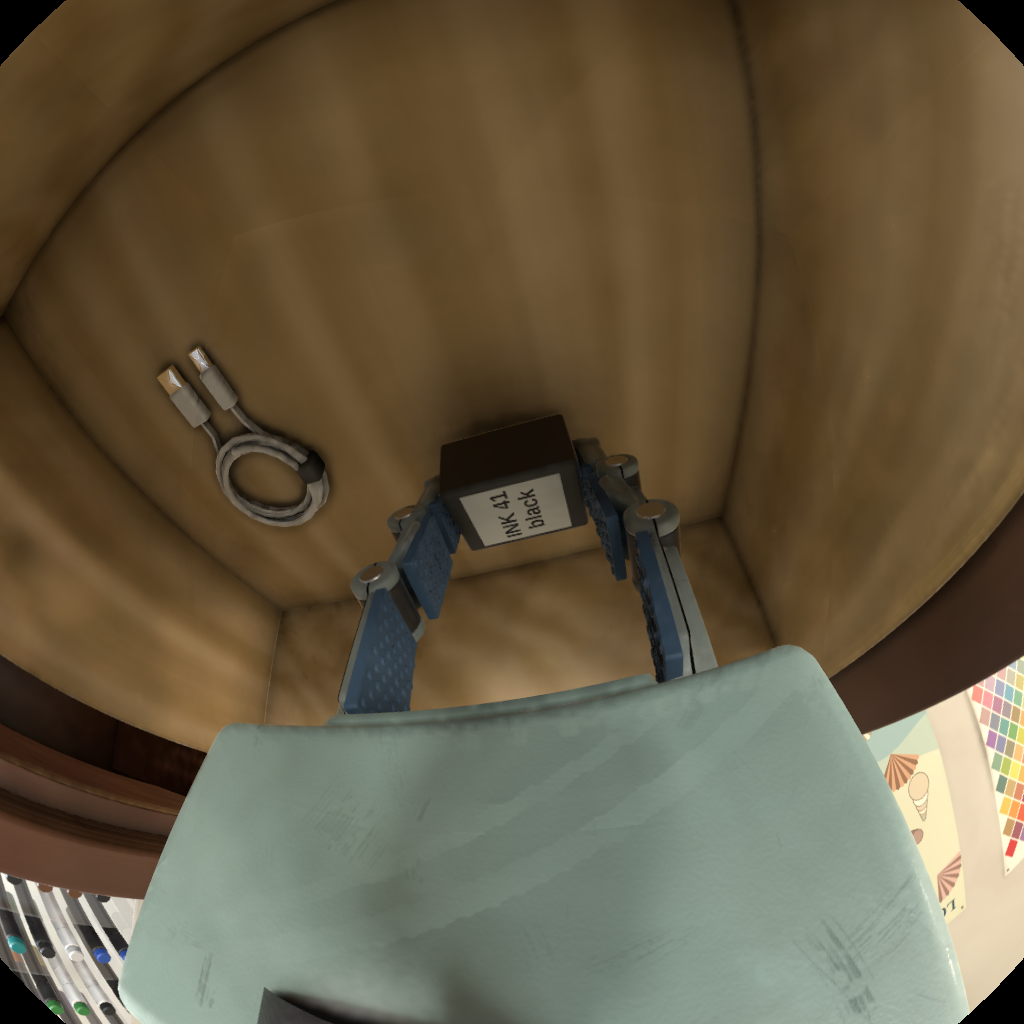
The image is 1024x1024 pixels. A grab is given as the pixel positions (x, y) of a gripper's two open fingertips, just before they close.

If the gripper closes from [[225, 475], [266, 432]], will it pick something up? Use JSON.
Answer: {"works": false, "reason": "too_narrow"}

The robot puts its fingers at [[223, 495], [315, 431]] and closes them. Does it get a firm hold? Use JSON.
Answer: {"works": true}

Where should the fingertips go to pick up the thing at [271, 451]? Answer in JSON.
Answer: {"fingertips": [[213, 489], [286, 413]]}

